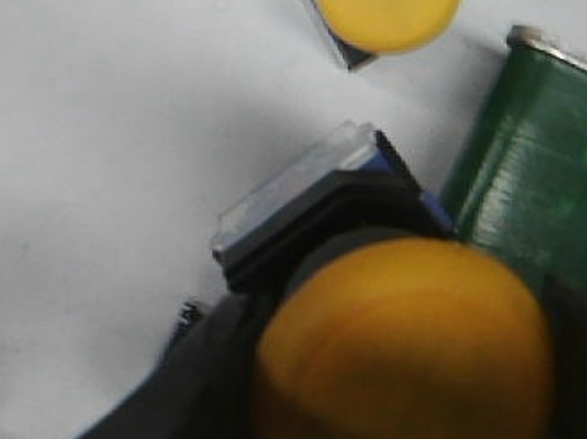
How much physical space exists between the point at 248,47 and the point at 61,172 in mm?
72

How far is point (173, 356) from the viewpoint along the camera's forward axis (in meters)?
0.11

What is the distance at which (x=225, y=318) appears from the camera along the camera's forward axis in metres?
0.12

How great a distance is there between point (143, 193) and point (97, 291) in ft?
0.12

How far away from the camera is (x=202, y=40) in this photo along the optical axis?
288 millimetres

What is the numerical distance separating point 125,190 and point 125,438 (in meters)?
0.21

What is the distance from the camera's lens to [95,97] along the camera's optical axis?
0.947 feet

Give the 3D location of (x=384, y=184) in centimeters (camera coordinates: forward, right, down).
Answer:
(15.2, 1.6, -0.6)

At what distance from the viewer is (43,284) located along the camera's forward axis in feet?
0.97

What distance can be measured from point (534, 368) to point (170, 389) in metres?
0.04

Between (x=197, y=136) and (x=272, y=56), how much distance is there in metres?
0.04

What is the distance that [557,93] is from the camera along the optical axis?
225 mm

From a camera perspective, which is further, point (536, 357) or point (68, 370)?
point (68, 370)

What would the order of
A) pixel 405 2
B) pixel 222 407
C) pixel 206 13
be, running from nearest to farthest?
1. pixel 222 407
2. pixel 405 2
3. pixel 206 13

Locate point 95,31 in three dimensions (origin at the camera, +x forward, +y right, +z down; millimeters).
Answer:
(286, -62, -60)

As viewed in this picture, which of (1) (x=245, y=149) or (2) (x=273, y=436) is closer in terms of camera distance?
(2) (x=273, y=436)

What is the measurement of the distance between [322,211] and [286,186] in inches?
0.79

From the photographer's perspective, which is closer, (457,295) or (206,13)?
(457,295)

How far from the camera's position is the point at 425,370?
10.4 cm

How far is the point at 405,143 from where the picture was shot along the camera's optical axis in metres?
0.29

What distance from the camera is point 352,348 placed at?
0.340ft

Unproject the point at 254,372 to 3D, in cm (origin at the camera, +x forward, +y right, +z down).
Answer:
(11.0, -0.5, 1.9)

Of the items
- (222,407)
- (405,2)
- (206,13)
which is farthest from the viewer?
(206,13)
